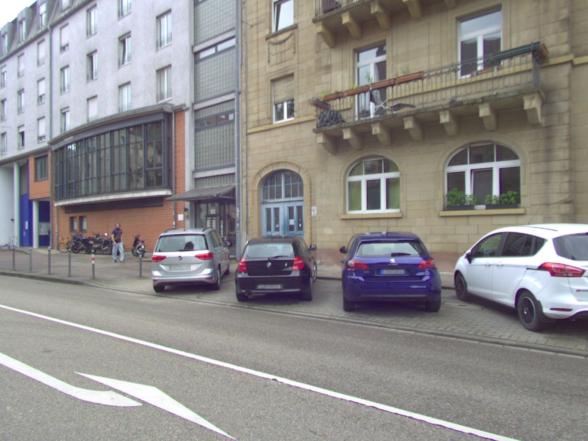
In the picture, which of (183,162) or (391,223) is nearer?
(391,223)

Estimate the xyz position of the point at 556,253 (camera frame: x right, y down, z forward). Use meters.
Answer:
(3.76, 0.46, 6.61)

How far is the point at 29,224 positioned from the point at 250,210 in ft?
77.4

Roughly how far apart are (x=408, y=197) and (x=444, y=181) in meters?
1.14

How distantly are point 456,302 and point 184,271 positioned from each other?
6246 mm

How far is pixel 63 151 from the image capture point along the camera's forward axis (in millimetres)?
26458

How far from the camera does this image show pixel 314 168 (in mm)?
16348

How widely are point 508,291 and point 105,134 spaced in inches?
855

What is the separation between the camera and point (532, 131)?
11.9 metres

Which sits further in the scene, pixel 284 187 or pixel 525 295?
pixel 284 187

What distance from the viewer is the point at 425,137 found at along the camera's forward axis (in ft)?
44.3

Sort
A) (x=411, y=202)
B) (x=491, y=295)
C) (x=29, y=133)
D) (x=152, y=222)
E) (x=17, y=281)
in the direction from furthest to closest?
(x=29, y=133) → (x=152, y=222) → (x=17, y=281) → (x=411, y=202) → (x=491, y=295)

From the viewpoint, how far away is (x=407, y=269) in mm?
7801

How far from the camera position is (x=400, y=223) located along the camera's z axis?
1398 cm

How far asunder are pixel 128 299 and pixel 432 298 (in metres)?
6.85

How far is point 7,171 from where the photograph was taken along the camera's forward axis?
118ft

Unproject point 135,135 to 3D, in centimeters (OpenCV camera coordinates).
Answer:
(-830, -432, 2203)

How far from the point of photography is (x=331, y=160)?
15.4m

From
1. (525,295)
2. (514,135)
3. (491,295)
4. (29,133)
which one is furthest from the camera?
(29,133)

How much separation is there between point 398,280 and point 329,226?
7.77 meters

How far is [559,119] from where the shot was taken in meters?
11.6

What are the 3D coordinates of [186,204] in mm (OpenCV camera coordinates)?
(-5221, -734, 20535)

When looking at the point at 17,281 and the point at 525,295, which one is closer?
the point at 525,295
